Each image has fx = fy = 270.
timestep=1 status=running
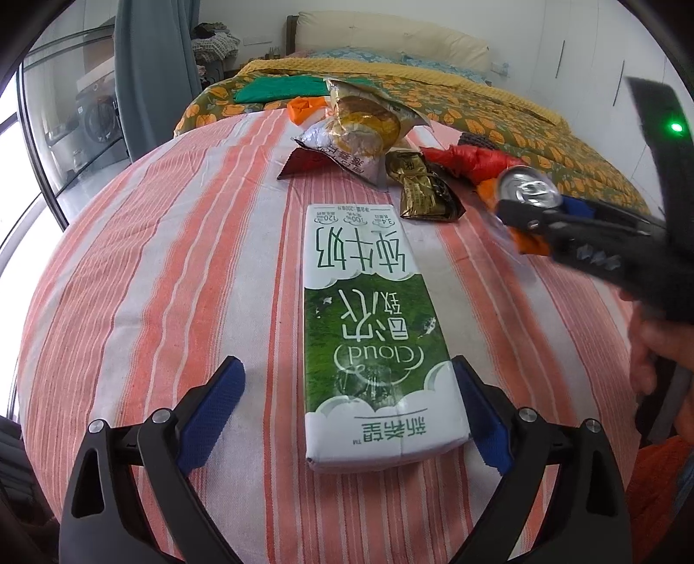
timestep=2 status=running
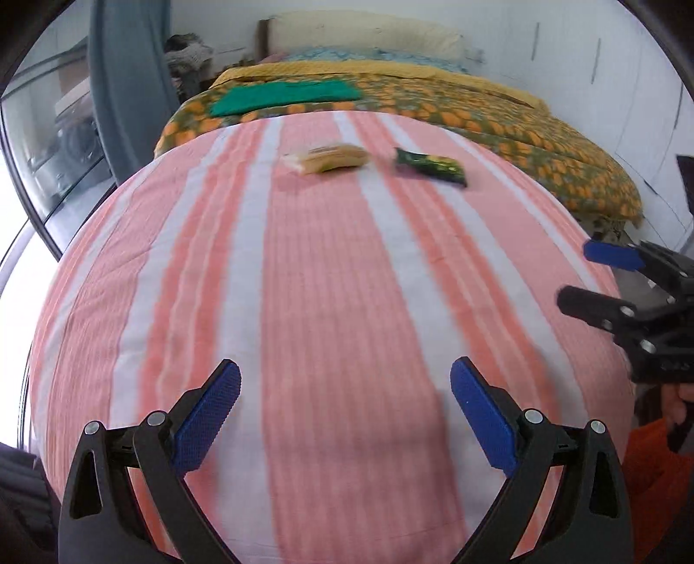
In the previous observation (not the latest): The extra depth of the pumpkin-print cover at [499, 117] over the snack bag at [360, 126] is 406 mm.
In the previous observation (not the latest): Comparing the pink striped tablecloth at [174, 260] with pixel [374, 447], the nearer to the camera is pixel [374, 447].
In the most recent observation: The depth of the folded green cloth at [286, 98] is 468 mm.
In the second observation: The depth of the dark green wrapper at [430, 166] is 256 mm.
